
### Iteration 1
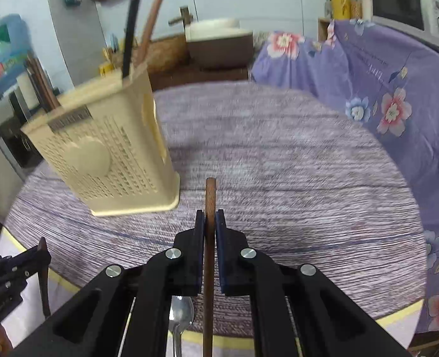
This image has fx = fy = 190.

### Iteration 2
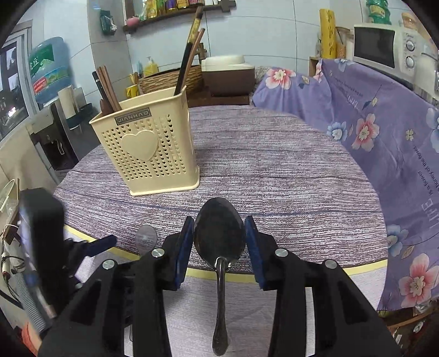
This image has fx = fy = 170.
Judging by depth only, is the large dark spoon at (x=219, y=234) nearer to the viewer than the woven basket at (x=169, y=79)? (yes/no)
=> yes
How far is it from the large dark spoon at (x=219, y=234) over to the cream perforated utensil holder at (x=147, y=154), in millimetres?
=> 173
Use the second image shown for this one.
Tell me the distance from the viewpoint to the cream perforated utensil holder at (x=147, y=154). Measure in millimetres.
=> 228
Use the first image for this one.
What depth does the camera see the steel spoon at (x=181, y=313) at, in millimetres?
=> 143
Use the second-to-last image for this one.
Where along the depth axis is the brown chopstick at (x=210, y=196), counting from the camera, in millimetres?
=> 136
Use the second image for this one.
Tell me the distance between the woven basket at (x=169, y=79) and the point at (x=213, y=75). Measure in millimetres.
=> 218
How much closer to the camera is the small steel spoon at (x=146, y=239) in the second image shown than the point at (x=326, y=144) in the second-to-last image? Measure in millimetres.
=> 56
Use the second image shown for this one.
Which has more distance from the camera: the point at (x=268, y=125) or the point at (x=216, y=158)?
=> point at (x=268, y=125)
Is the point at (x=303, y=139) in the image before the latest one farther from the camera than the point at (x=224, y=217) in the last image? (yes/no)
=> yes
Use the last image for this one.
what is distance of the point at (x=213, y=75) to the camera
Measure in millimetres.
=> 618
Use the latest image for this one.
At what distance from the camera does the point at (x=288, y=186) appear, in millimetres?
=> 263
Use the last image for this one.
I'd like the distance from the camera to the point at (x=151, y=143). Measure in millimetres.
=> 216
